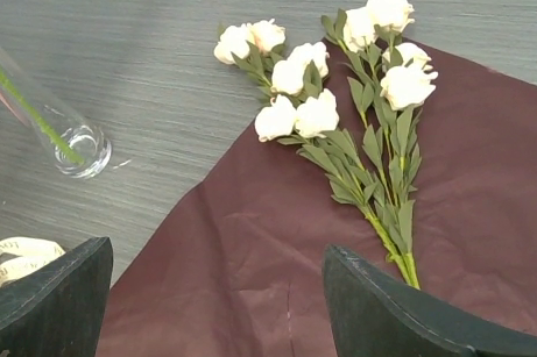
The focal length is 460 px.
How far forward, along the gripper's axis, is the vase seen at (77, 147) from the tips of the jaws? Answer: About 295 mm, forward only.
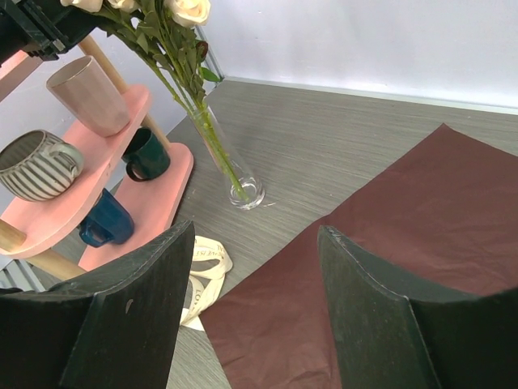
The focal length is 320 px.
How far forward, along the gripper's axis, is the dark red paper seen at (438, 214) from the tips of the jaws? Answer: About 191 mm, forward only.
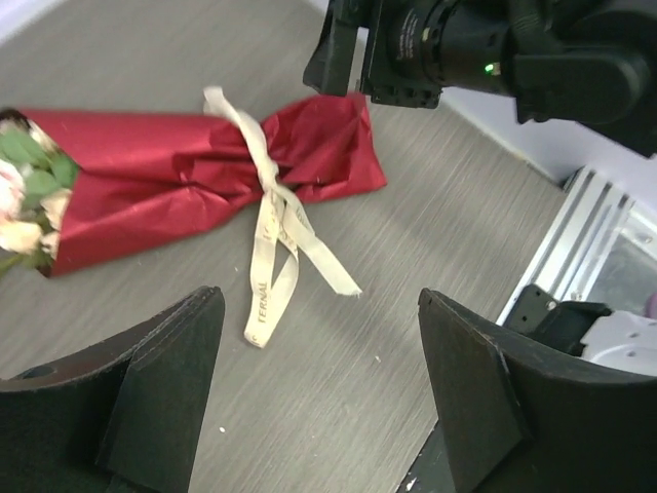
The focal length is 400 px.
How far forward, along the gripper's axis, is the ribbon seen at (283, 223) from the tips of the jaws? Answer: About 241 mm, forward only.
